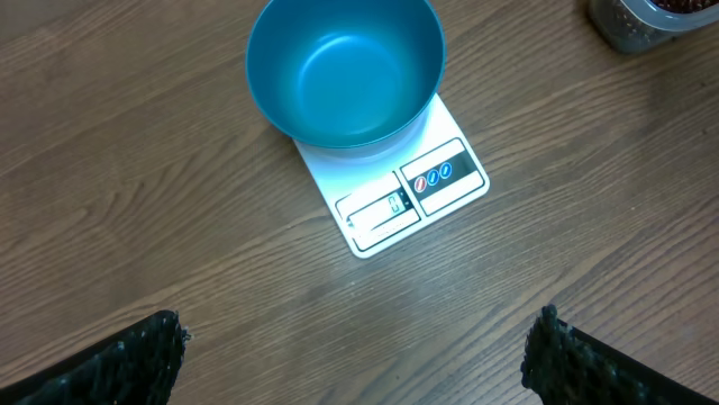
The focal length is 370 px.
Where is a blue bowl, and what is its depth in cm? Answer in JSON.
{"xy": [345, 62], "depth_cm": 37.0}
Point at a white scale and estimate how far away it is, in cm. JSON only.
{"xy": [398, 181], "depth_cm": 36.0}
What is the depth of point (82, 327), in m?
0.38
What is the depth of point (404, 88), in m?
0.36
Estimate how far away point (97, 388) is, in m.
0.07
